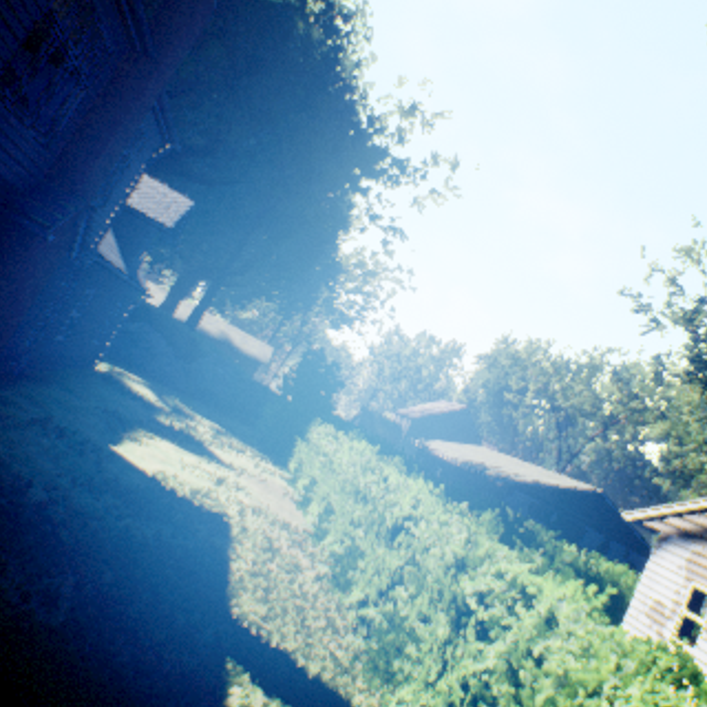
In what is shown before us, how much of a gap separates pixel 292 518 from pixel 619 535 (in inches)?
1158

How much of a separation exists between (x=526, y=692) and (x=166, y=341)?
36.9 metres

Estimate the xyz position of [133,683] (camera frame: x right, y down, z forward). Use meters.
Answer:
(-1.93, 2.91, 6.85)

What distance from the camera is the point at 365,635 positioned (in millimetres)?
11581

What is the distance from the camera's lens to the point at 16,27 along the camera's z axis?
29.6 feet

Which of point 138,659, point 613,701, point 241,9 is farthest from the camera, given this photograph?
point 241,9

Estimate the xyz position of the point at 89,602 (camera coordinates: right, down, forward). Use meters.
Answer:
(-2.69, 2.52, 7.91)

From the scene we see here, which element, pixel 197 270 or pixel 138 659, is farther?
pixel 197 270

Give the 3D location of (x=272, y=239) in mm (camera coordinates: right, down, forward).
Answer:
(-6992, -10470, 63556)

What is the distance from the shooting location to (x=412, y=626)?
9622 mm

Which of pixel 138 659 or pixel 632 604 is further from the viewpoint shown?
pixel 632 604

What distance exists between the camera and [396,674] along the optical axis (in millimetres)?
9479

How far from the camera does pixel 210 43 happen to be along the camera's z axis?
4366 centimetres

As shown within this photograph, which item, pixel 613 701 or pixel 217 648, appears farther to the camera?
pixel 217 648

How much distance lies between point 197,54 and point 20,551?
142 ft

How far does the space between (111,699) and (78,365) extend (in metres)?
19.9

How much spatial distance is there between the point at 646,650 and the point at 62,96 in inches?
686

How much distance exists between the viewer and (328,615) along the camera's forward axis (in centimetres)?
1144

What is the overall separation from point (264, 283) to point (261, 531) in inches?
2625

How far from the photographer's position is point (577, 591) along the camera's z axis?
863cm

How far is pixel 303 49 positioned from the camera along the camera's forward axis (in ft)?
154

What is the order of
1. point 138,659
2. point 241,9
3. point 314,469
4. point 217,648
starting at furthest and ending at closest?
point 241,9 → point 314,469 → point 217,648 → point 138,659

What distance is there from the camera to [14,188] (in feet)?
38.7
